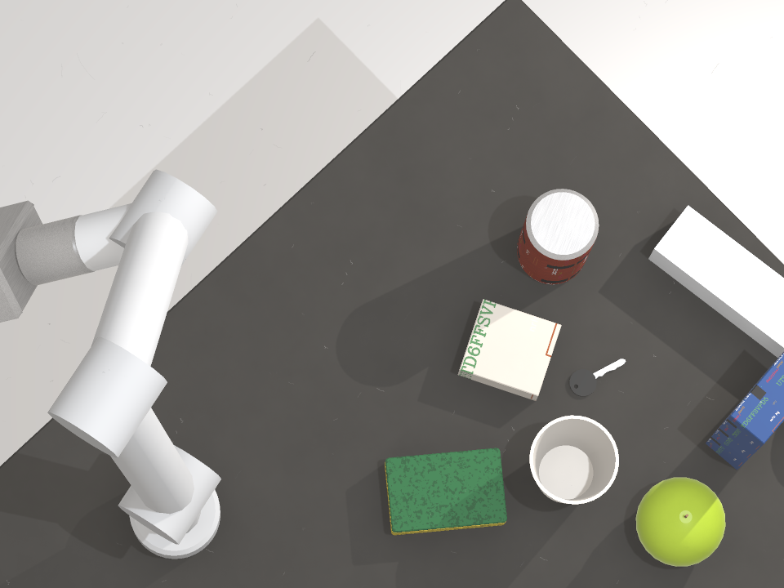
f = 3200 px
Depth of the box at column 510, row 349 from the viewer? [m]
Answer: 3.0 m
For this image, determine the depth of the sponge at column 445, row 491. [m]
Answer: 2.9 m
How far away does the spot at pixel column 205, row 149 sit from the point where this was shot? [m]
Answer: 3.9 m
